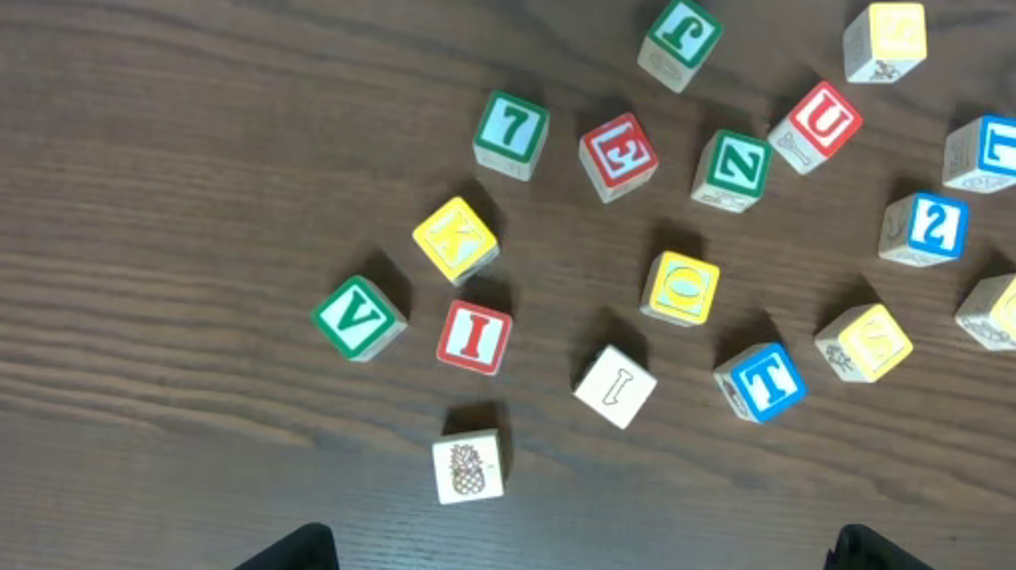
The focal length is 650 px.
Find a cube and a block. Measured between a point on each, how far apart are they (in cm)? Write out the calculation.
Cube: at (987, 166), depth ≈ 33.5 cm
Block: at (863, 343), depth ≈ 32.5 cm
Gap in the image plane ≈ 11.6 cm
Depth gap = 33.5 - 32.5 = 1.0 cm
Distance = √(gap in the image plane² + depth gap²) = √(11.6² + 1.0²) = 11.6 cm
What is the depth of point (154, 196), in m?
0.332
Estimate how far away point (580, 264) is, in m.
0.347
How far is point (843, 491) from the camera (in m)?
0.352
